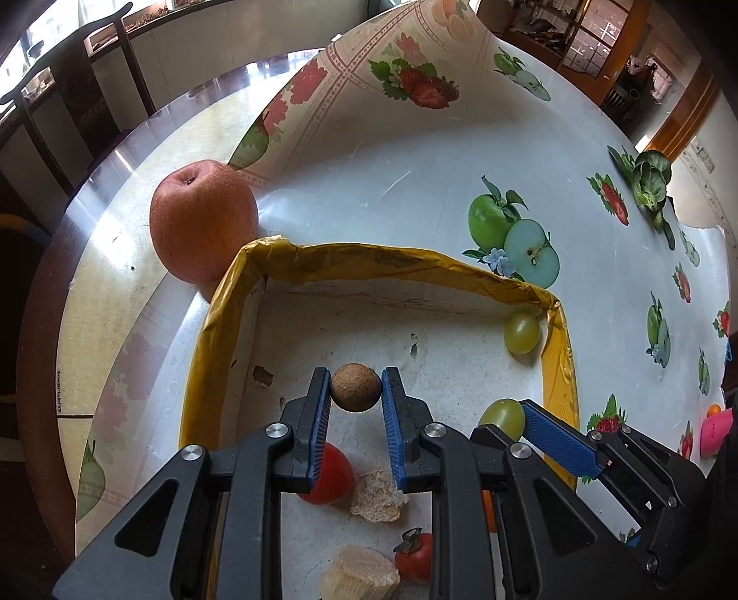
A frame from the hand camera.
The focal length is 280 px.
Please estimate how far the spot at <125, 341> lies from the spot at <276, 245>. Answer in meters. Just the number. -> 0.12
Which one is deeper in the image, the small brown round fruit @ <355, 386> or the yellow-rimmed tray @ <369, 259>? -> yellow-rimmed tray
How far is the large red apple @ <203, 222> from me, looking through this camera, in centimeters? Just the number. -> 12
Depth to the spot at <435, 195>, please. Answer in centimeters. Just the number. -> 20
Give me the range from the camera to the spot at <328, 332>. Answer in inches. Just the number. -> 6
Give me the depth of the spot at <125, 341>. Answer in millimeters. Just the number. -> 132
